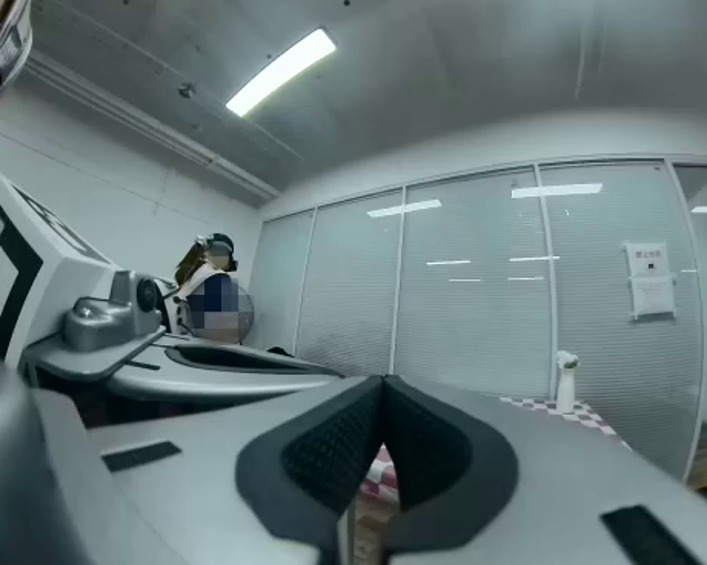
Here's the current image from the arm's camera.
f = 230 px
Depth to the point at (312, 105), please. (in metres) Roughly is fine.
2.41 m

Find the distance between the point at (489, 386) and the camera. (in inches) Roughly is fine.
49 in

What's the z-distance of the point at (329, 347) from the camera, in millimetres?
2044 mm

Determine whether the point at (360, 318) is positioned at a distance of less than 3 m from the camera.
yes

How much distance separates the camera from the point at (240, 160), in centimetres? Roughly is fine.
287 cm

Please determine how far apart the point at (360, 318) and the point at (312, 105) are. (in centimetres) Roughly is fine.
258 cm

